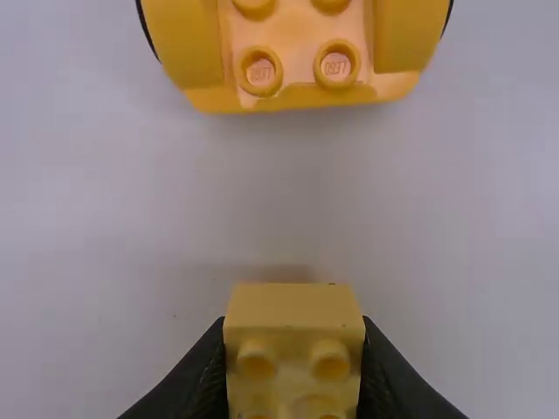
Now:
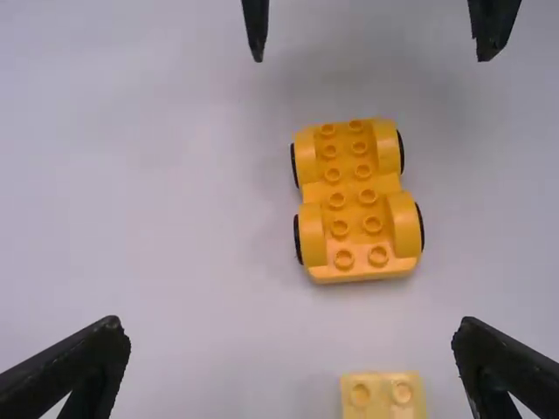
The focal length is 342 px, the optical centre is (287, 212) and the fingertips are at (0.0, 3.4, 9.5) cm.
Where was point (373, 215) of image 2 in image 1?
out of view
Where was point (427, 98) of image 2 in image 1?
out of view
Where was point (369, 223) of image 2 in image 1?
out of view
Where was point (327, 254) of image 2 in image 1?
[225, 58]
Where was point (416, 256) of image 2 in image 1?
[419, 68]
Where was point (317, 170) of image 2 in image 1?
out of view
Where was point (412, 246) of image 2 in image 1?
[416, 45]
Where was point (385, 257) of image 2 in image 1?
[352, 69]
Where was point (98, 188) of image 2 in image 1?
out of view
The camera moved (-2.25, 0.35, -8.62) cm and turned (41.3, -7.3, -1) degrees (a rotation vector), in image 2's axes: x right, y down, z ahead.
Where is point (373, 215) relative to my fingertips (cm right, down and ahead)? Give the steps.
Same point in image 1: out of view, so can't triangulate
Depth by eye ≈ 16.5 cm
Right of the camera = (x − centre x) × depth ÷ focal length = (373 − 287) × 16.5 ÷ 342 = 4.1 cm
Down from the camera = (y − centre y) × depth ÷ focal length = (215 − 212) × 16.5 ÷ 342 = 0.1 cm
From the fingertips = (right, down, depth) − fingertips = (4.1, 0.1, 16.5) − (0.0, 3.4, 9.5) = (4.1, -3.3, 7.0) cm
Is that point where the fingertips would close? no
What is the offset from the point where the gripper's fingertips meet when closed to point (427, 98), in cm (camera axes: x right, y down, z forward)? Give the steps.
Same point in image 1: out of view, so can't triangulate
Depth by eye ≈ 22.8 cm
Right of the camera = (x − centre x) × depth ÷ focal length = (427 − 287) × 22.8 ÷ 342 = 9.3 cm
Down from the camera = (y − centre y) × depth ÷ focal length = (98 − 212) × 22.8 ÷ 342 = -7.6 cm
From the fingertips = (right, down, depth) − fingertips = (9.3, -7.6, 22.8) − (0.0, 3.4, 9.5) = (9.3, -11.0, 13.3) cm
Is that point where the fingertips would close? no
